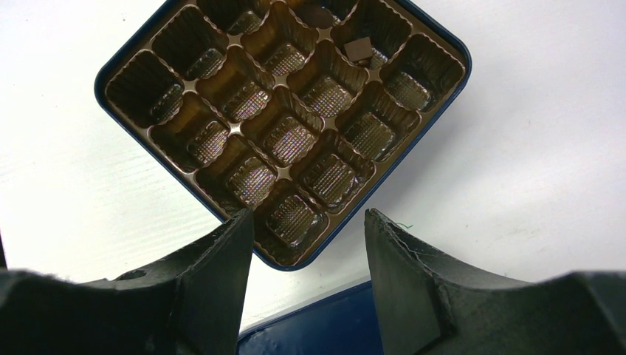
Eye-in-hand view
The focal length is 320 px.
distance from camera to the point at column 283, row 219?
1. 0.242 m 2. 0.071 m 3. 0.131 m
1.
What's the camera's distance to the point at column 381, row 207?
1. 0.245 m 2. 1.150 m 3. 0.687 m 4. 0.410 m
1.
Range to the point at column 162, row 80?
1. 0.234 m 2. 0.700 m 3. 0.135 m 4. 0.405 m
1.
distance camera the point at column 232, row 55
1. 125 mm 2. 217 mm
2.
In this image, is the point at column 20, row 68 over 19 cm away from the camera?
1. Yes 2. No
1.
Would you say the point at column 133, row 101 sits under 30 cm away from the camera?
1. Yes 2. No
1.
